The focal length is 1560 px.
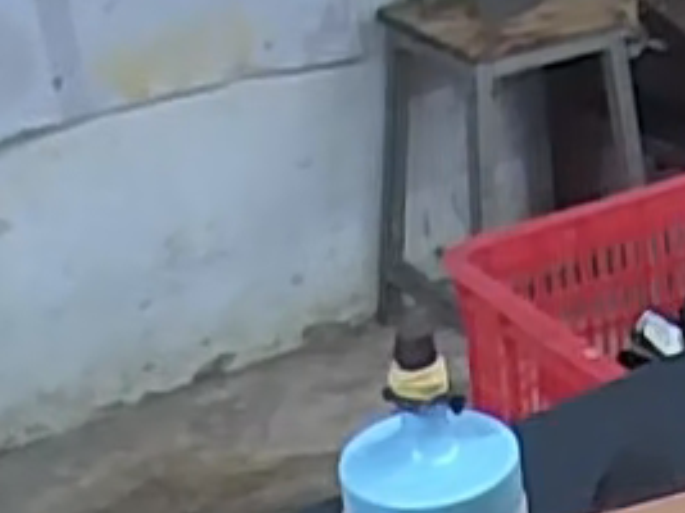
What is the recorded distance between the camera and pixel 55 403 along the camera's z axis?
2.223 m

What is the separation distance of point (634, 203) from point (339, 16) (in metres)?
1.151

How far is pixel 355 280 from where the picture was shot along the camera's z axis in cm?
235.3

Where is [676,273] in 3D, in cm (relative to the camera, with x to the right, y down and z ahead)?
(27.6, 1.3, 127.3)

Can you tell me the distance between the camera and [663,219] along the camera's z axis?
4.059 feet

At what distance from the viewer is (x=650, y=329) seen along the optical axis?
1.188 metres

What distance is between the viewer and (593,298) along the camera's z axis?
4.124ft

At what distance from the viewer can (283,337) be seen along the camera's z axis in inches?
92.20

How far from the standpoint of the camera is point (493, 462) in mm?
388

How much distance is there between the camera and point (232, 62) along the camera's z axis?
2.167 metres

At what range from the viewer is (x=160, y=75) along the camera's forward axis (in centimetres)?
213.7

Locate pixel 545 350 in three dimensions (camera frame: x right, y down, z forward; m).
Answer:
(0.133, 0.061, 1.017)

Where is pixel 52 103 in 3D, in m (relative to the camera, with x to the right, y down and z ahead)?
(-0.363, -0.194, 2.085)
